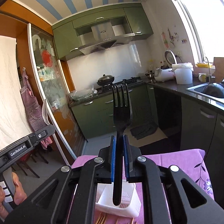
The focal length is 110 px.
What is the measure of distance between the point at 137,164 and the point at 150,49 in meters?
2.346

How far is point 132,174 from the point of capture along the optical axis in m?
0.067

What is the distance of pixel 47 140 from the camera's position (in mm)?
1233

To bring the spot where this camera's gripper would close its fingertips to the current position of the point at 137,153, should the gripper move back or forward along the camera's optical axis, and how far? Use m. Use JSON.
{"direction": "back", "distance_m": 0.040}

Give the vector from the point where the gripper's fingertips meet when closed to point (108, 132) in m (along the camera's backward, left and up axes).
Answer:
(-1.779, 0.070, -0.331)

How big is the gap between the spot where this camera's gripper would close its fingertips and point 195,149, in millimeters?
402

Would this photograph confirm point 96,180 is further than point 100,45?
No

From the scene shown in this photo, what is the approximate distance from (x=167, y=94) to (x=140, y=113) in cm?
84.3

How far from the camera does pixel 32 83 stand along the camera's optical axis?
3.262 ft

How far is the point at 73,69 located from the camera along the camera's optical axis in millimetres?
1984

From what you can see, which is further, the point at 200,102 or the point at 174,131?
the point at 174,131

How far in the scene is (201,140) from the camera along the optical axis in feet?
1.864

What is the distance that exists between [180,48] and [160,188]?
5.523 ft

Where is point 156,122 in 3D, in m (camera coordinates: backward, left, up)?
(-1.689, -0.745, -0.173)

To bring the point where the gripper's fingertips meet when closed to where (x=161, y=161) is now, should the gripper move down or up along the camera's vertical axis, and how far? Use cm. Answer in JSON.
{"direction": "down", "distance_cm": 15.4}

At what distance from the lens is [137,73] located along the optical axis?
207.4cm

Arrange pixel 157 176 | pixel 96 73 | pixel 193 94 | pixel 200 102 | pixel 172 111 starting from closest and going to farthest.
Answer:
pixel 157 176 < pixel 200 102 < pixel 193 94 < pixel 172 111 < pixel 96 73

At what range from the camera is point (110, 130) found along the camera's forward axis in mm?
1892

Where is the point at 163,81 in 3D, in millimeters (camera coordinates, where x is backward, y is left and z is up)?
(-1218, -659, 399)

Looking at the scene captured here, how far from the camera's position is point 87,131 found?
1880 mm

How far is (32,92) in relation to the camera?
102.5cm

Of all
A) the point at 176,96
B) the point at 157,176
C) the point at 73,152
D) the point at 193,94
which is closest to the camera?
the point at 157,176

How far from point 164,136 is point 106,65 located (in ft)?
5.576

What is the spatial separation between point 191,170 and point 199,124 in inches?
19.61

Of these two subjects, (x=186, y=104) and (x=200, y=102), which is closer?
(x=200, y=102)

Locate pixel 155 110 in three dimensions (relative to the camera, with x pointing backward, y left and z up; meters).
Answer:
(-1.553, -0.670, 0.027)

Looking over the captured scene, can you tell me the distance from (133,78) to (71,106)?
47.63 inches
